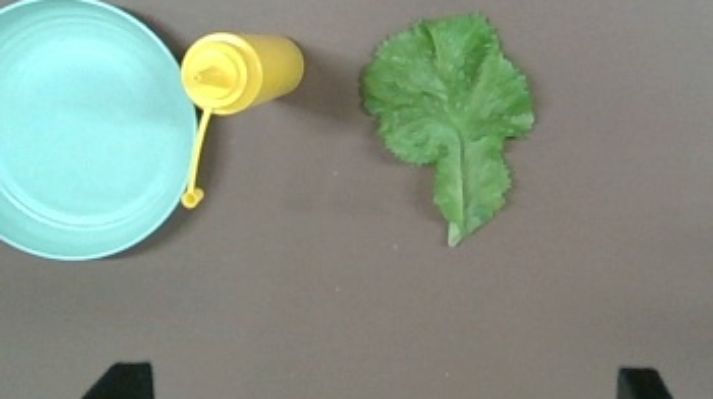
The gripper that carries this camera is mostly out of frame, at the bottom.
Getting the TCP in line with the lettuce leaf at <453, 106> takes 2.1 cm right and 0.5 cm up.
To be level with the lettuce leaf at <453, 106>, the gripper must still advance 42.1 cm.
